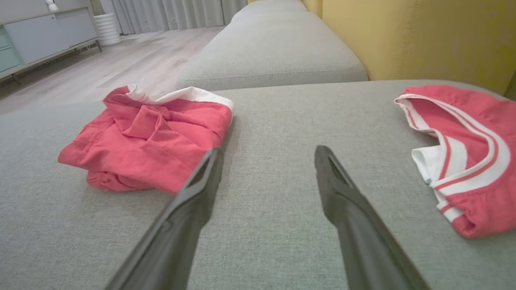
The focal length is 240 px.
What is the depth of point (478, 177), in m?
0.20
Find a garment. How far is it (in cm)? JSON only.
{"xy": [139, 148], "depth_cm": 22.3}
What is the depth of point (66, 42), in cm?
234.6
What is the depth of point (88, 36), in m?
2.63
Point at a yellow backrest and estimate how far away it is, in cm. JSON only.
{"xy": [433, 4], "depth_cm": 47.9}
